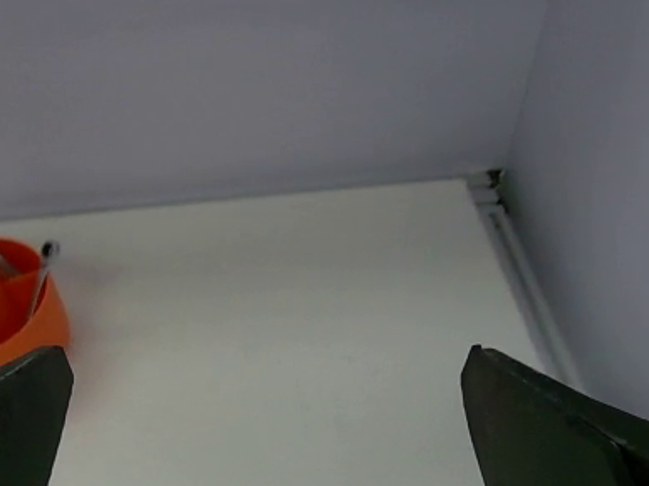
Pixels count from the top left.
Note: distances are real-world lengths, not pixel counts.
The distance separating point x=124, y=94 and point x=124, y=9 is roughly 95 millimetres.
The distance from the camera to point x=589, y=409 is 103 millimetres.
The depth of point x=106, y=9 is 629 millimetres.
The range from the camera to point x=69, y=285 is 691 millimetres.
